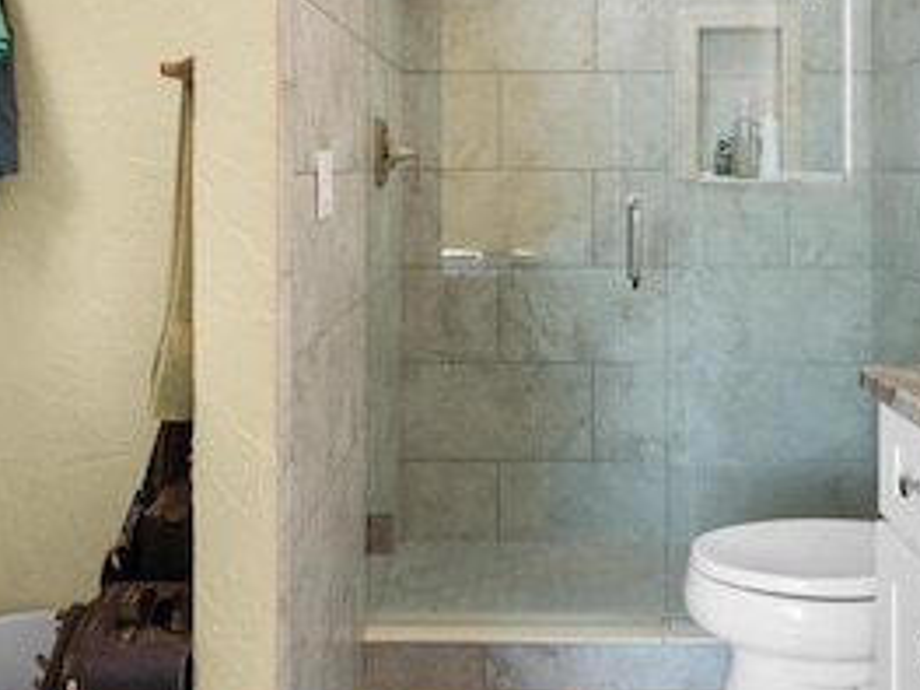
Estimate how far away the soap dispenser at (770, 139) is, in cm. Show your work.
Endpoints: (768, 107), (770, 181)
Real span ≈ 19.4 cm
Span in the image = √((770 − 768)² + (181 − 107)²) = 74 px
Focal length ≈ 1210 px
Depth = focal length × real span ÷ span in the image = 1210 × 19.4 ÷ 74 = 317.2 cm
